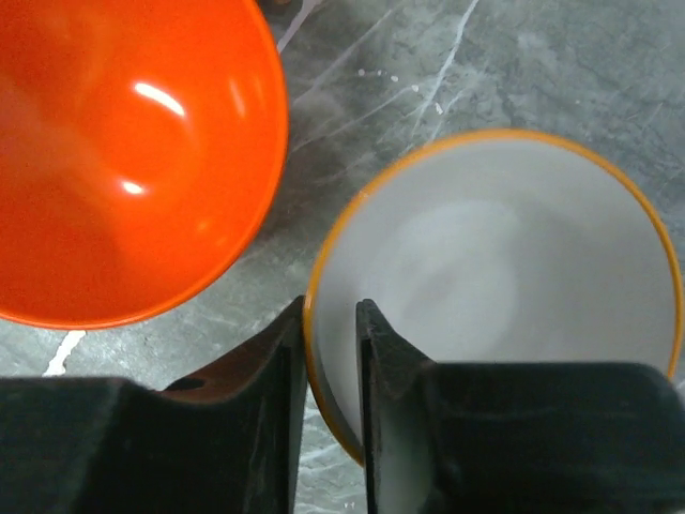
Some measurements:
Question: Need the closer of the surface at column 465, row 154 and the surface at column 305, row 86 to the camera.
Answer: The surface at column 465, row 154.

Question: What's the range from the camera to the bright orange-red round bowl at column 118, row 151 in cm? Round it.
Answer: 15 centimetres.

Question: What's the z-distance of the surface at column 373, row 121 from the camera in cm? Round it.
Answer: 17 centimetres.

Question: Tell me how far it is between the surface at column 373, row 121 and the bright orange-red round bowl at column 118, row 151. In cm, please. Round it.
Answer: 9 centimetres.

